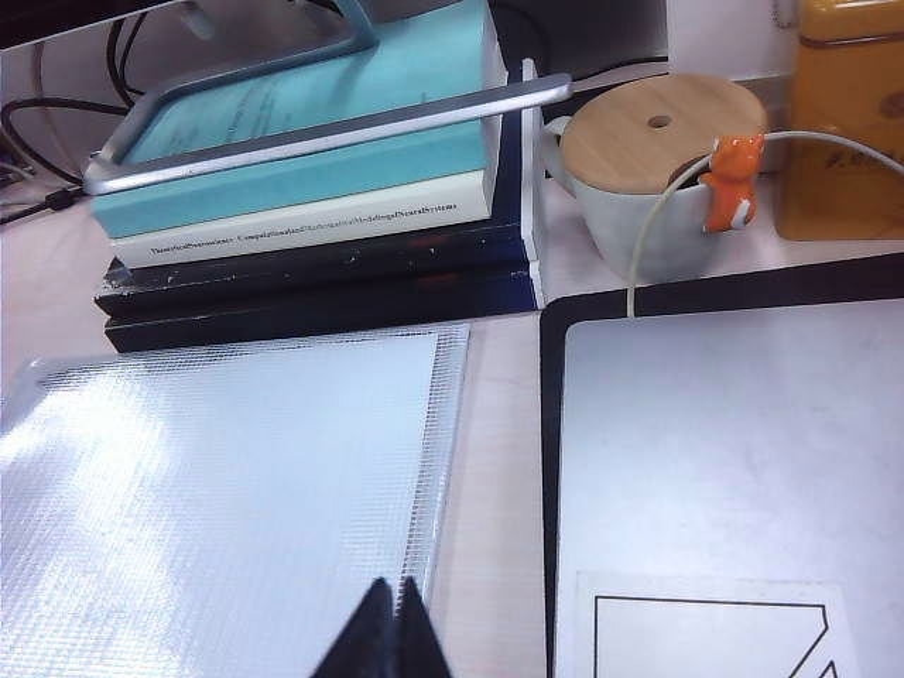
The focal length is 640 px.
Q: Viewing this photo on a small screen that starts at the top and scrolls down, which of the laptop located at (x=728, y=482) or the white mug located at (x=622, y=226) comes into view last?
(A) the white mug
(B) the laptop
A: B
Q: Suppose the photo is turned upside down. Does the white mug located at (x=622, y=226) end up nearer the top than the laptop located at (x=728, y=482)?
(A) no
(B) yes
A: A
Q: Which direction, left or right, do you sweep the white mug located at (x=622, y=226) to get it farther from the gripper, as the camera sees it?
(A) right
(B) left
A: A
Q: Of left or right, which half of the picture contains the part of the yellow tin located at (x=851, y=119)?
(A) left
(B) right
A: B
